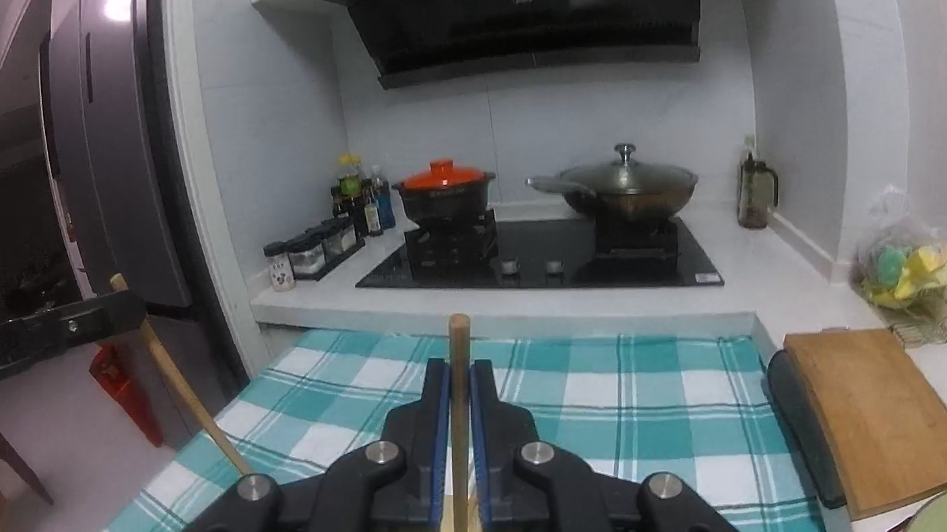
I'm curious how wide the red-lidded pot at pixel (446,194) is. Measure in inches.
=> 7.9
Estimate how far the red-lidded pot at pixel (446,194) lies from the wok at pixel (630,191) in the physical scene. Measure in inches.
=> 15.4
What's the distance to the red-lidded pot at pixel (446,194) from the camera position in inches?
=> 35.5
